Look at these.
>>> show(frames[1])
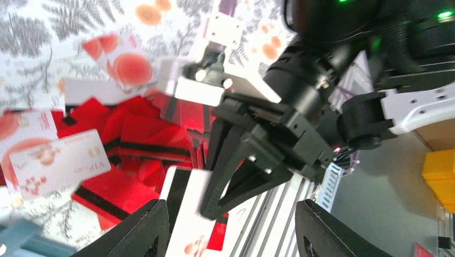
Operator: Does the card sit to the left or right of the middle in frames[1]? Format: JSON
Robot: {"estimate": "left"}
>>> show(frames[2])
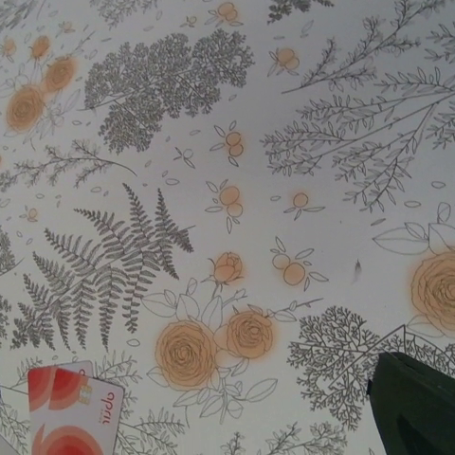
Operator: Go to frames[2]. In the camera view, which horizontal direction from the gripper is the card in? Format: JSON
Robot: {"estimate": "left"}
